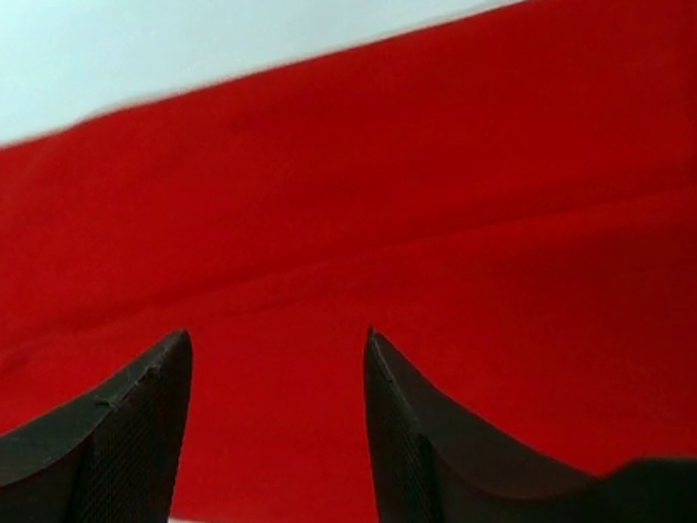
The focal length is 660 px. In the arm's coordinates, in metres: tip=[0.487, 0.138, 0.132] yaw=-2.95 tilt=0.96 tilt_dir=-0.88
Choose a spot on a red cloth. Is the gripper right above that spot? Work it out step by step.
Red cloth: at (494, 187)
Spot straight below the gripper: (454, 300)
Offset right in the picture: about 0.014 m
Offset up in the picture: about 0.041 m
Picture right, in the arm's axes = (cos(yaw), sin(yaw)) = (cos(-2.95), sin(-2.95)) = (-0.982, -0.190)
Picture up, in the arm's axes = (-sin(yaw), cos(yaw)) = (0.190, -0.982)
Move = offset right * picture right + offset up * picture up = 0.014 * (-0.982, -0.190) + 0.041 * (0.190, -0.982) = (-0.006, -0.043) m
Target = tip + move = (0.487, 0.138) + (-0.006, -0.043) = (0.481, 0.095) m
Distance to move = sqrt((-0.006)^2 + (-0.043)^2) = 0.043 m
Lined up (within 0.02 m)? 0.043 >= 0.02, so no
